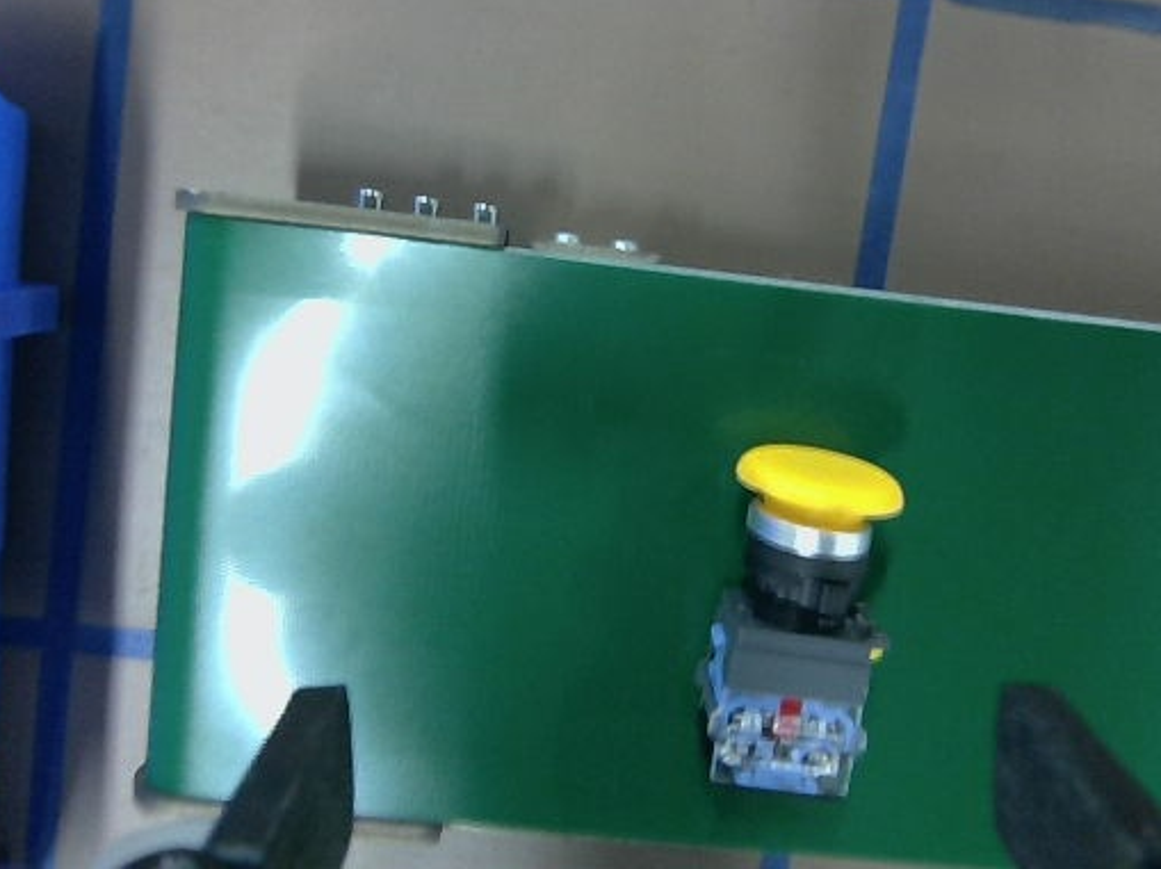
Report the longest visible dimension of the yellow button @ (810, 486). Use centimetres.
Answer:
That's around 4.0 cm.
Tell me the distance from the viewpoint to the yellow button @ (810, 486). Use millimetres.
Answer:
Approximately 257 mm.
